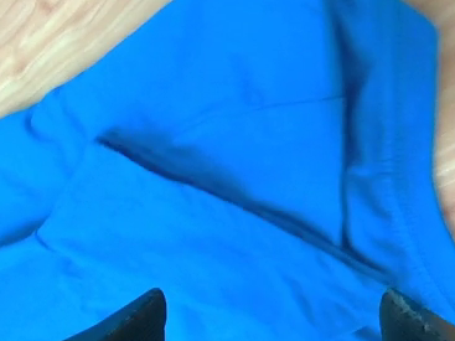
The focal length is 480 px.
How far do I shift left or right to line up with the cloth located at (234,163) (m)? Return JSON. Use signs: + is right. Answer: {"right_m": -0.019}
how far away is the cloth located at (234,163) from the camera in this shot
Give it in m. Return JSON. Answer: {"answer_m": 0.225}
